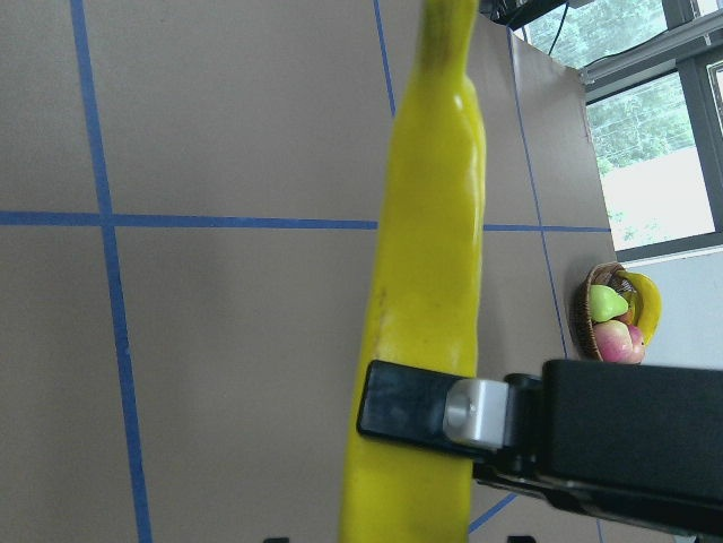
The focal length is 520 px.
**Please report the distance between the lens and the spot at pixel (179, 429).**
0.419 m

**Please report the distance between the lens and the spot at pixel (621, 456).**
0.111 m

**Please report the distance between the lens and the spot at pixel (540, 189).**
1.008 m

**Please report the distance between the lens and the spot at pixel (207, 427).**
0.437 m

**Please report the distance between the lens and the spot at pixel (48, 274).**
0.371 m

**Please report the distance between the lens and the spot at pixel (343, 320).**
0.572 m

